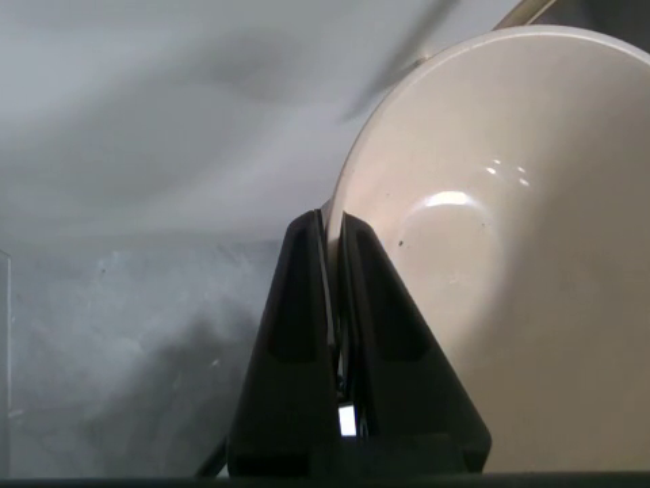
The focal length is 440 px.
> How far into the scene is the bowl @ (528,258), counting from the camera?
That's 18.7 cm.
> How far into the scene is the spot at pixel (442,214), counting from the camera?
That's 18.1 cm.
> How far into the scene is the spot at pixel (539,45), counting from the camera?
That's 13.4 cm.
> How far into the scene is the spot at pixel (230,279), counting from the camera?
That's 75.6 cm.
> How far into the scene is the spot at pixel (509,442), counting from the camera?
That's 15.9 cm.
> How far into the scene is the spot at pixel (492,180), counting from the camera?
That's 18.0 cm.
